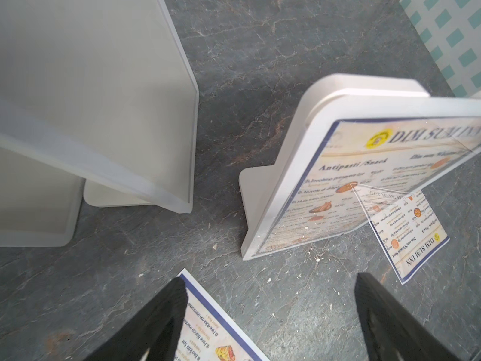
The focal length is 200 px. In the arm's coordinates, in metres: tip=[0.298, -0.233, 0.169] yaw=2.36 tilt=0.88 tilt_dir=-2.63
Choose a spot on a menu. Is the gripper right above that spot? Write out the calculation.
Menu: at (389, 154)
Spot straight below the gripper: (226, 271)
Offset right in the picture ≈ 0.066 m
Offset up in the picture ≈ 0.064 m
Picture right, in the arm's axes = (cos(yaw), sin(yaw)) = (cos(2.36), sin(2.36)) = (-0.710, 0.704)
Picture up, in the arm's axes = (-sin(yaw), cos(yaw)) = (-0.704, -0.710)
Move = offset right × picture right + offset up × picture up = 0.066 × (-0.710, 0.704) + 0.064 × (-0.704, -0.710) = (-0.092, 0.001) m
Target = tip + move = (0.298, -0.233) + (-0.092, 0.001) = (0.206, -0.232) m
Distance to move = √((-0.092)² + 0.001²) = 0.092 m
Lined up (within 0.02 m)? 0.092 ≥ 0.02, so no
